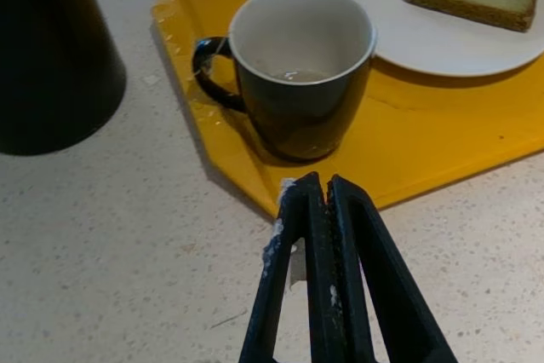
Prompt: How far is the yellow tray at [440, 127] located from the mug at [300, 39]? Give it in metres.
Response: ~0.132m

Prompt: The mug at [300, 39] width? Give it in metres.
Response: ~0.100m

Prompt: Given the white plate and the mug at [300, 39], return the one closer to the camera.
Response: The mug

